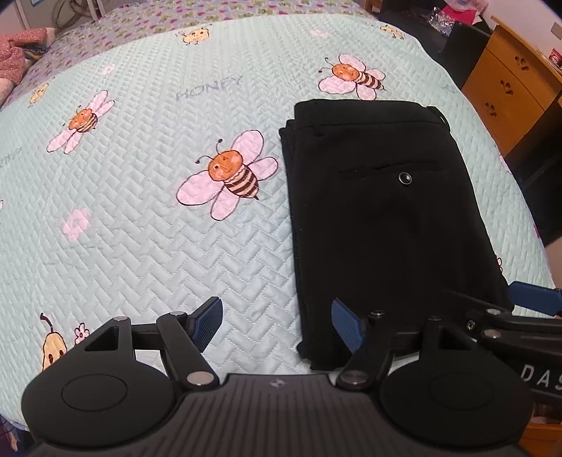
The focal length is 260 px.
The spot at pixel <461, 77> is farther from the camera than the bee quilt near <140, 246> by 52.0cm.
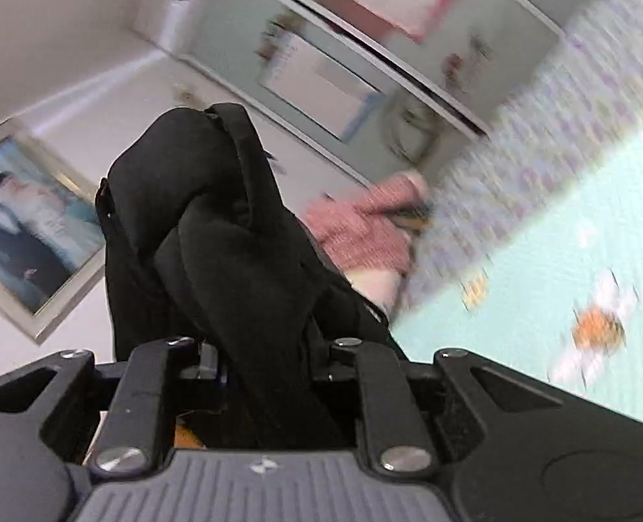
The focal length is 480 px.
The spot at pixel <38, 124> is farther from the camera than the spot at pixel <516, 170> by 76.6cm.
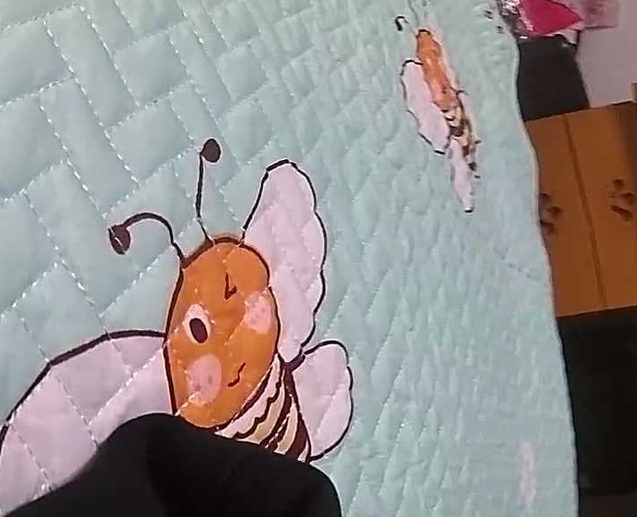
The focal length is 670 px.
The spot at pixel <547, 374> is farther from the camera than the black garment near <209, 496> by 42.6cm.
